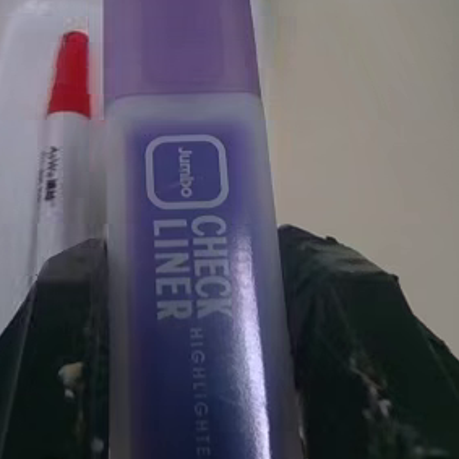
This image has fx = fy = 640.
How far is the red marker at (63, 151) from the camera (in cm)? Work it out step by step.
Physical size ≈ 1.3 cm
Edge pixels: (43, 150), (89, 153)
Size in pixels = √((89 - 43)² + (153 - 150)²) = 46 px
Depth = focal length · physical size / size in pixels = 640 · 1.3 / 46 = 18.1 cm
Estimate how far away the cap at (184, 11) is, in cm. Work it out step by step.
Physical size ≈ 2.3 cm
Edge pixels: (105, 16), (249, 8)
Size in pixels = √((249 - 105)² + (16 - 8)²) = 144 px
Depth = focal length · physical size / size in pixels = 640 · 2.3 / 144 = 10.2 cm
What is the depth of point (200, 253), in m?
0.084
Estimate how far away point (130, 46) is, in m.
0.098
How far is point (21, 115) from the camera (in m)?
0.199
